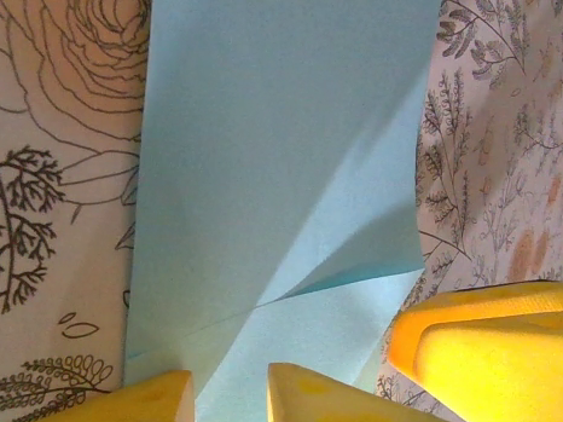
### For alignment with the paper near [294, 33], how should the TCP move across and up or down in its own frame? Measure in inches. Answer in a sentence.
Aligning the claw with the paper near [294, 33] in the tool frame takes 0.5 in right and 2.5 in up.

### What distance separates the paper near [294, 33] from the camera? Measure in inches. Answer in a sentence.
The camera is 3.7 in from the paper near [294, 33].

